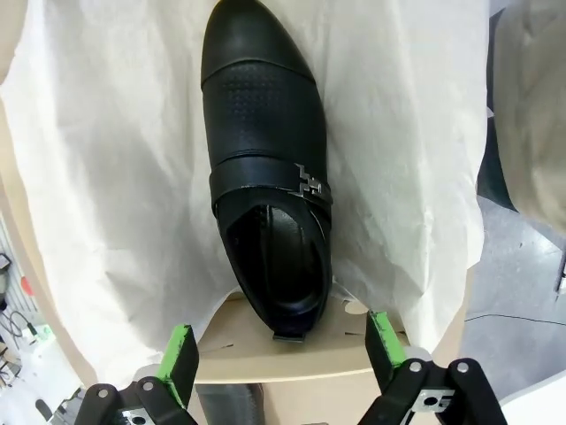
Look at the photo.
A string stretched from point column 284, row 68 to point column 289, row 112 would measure 3.5 cm.
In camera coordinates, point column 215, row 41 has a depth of 21.6 cm.
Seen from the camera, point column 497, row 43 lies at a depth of 30.4 cm.
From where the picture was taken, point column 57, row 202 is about 18.9 cm away.
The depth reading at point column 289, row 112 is 21.5 cm.
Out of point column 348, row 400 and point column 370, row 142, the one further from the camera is point column 348, row 400.
